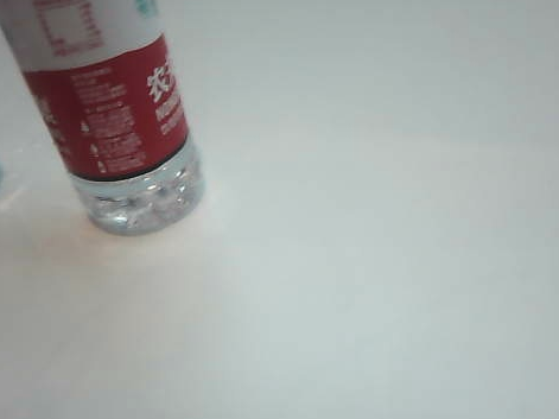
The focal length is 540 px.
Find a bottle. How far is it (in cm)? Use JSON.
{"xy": [82, 30], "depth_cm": 17.7}
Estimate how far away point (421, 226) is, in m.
0.25
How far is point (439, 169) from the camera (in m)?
0.28
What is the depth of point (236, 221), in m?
0.27
